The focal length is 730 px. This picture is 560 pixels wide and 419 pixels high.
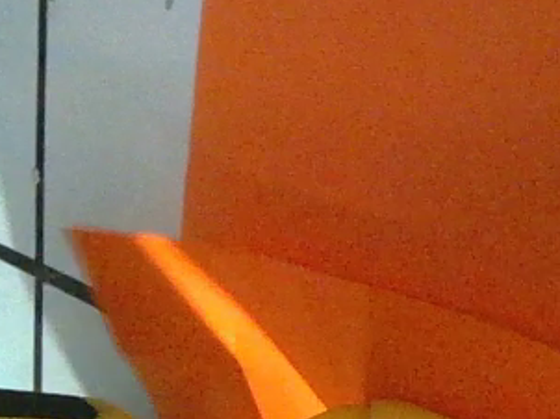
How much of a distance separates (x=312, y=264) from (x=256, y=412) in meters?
0.027

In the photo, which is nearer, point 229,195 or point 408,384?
point 408,384

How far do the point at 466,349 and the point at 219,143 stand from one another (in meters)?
0.052

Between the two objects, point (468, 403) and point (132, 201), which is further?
point (132, 201)

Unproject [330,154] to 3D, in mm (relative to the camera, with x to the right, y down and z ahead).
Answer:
(7, -8, 100)

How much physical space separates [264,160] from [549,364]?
0.051 meters

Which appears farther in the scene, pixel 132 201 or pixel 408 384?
pixel 132 201

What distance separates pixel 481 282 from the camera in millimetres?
85

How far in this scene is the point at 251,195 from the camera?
4.44 inches

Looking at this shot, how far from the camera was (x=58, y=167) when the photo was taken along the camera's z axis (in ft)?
0.513

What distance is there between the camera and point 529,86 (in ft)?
0.256

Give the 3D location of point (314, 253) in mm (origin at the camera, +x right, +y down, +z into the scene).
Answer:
(5, 6, 104)

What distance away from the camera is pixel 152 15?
12.8cm

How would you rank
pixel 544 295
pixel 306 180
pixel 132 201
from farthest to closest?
pixel 132 201 → pixel 306 180 → pixel 544 295

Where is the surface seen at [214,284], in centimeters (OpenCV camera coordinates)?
(-1.0, 1.2, 12.1)

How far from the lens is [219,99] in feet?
0.382

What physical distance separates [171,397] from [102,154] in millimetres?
47

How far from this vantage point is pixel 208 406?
12.4cm

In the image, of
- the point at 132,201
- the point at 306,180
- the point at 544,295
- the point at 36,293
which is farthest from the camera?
the point at 36,293

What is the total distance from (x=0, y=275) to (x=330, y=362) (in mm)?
107

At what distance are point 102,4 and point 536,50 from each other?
3.53 inches

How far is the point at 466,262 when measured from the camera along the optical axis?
0.086 meters

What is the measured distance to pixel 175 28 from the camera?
0.407 ft
